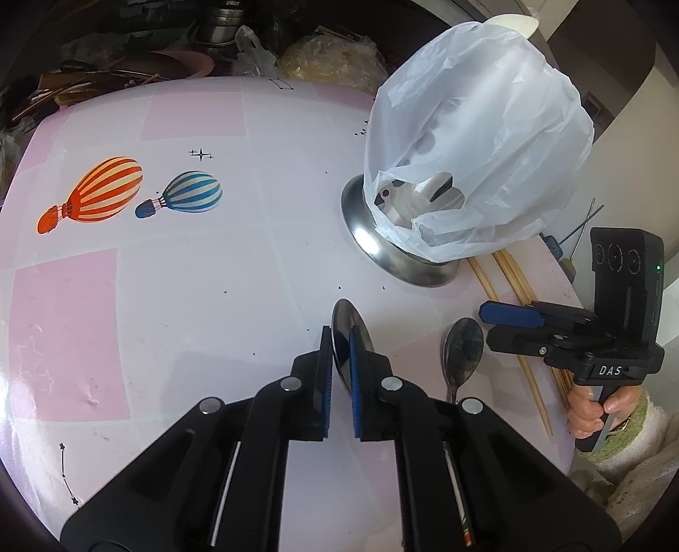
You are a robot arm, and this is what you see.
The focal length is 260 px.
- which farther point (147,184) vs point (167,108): point (167,108)
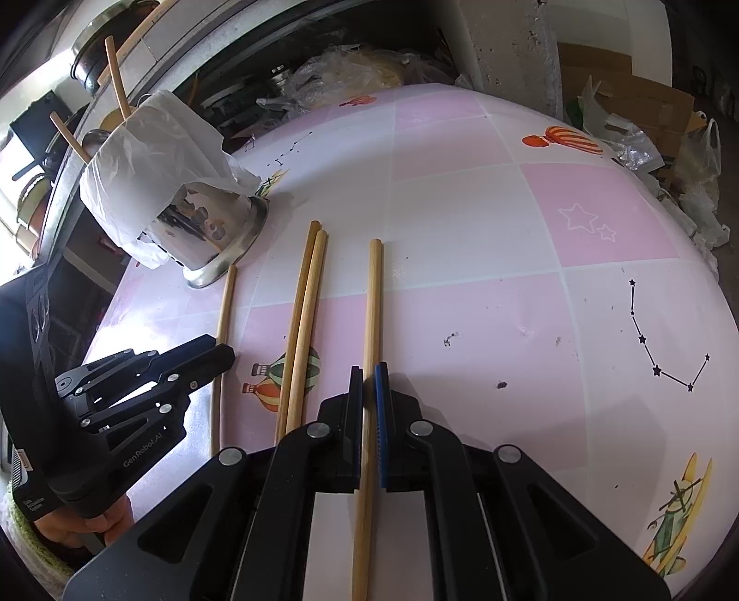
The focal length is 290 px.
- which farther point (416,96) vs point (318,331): point (416,96)
